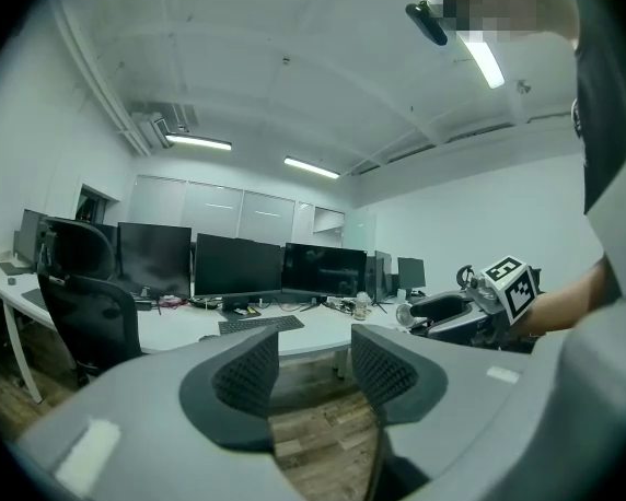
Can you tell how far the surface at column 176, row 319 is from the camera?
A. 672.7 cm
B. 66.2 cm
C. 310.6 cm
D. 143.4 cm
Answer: B
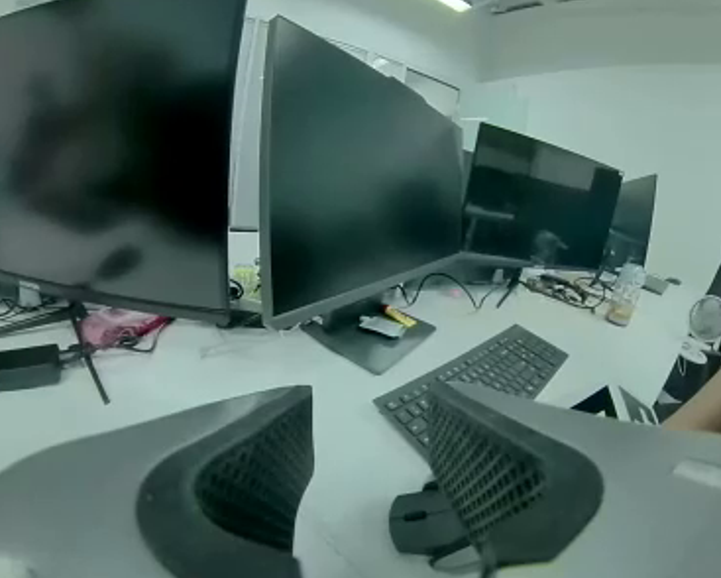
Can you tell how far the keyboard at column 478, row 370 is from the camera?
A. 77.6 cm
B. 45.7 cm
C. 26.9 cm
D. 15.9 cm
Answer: B
